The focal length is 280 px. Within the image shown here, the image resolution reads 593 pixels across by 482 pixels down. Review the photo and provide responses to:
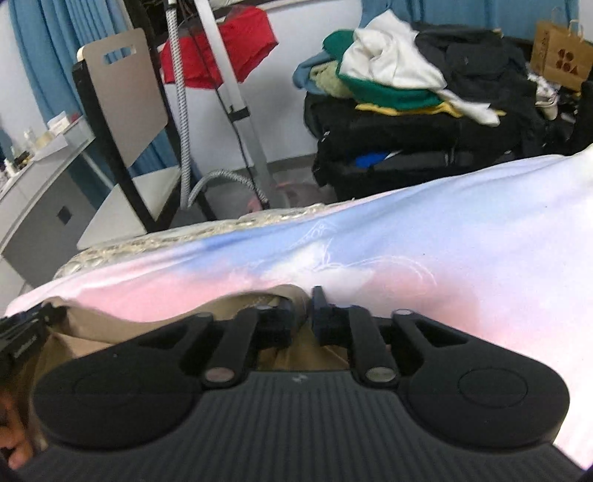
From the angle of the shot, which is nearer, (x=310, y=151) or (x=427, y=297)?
(x=427, y=297)

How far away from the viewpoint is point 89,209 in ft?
4.631

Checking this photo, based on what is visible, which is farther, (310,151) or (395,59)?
(310,151)

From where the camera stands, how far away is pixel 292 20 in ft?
3.038

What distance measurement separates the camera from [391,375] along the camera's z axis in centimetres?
5.5

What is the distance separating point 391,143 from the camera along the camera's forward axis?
2.429 ft

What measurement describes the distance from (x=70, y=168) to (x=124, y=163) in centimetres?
119.9

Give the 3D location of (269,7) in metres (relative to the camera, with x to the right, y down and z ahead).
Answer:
(-0.138, -0.966, 0.887)

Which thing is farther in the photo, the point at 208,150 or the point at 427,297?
the point at 208,150

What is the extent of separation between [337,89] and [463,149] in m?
0.448

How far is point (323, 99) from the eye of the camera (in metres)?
0.922

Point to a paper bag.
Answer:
[559,55]

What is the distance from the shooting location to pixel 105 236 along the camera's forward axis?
78.1cm

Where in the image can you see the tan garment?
(112, 329)

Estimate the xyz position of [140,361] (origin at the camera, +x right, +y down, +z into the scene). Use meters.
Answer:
(-0.041, 0.033, 0.056)

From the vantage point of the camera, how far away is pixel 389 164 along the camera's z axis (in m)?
0.771

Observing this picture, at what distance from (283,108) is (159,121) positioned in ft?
2.011

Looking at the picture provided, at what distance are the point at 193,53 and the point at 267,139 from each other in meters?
0.650

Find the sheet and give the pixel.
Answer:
(444, 241)

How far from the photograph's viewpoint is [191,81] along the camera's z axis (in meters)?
0.804
